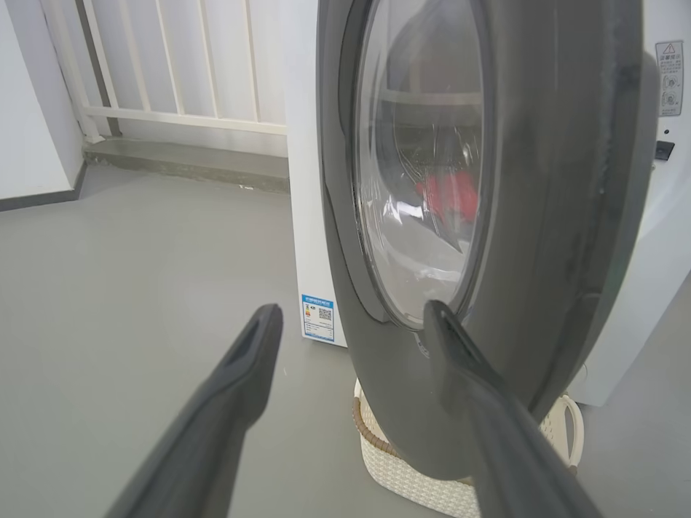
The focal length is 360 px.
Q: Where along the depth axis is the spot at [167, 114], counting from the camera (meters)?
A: 1.595
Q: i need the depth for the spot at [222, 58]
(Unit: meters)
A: 1.410
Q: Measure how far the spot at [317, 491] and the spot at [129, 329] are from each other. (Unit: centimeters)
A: 57.8
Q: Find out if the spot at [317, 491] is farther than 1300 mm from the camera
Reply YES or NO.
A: NO.
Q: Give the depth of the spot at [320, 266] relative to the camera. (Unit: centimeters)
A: 65.7
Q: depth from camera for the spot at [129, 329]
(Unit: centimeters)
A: 82.7
